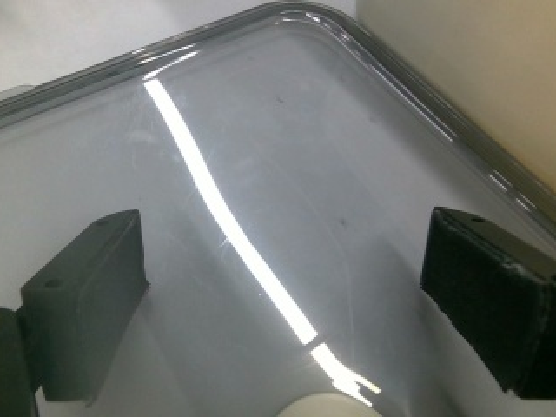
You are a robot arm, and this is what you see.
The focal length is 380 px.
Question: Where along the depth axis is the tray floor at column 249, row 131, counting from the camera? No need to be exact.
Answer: 5 inches

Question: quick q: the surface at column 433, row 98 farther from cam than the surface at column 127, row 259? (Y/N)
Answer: Y

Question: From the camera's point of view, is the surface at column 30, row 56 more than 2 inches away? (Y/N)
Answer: Y

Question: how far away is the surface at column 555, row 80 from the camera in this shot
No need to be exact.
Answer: 4 inches

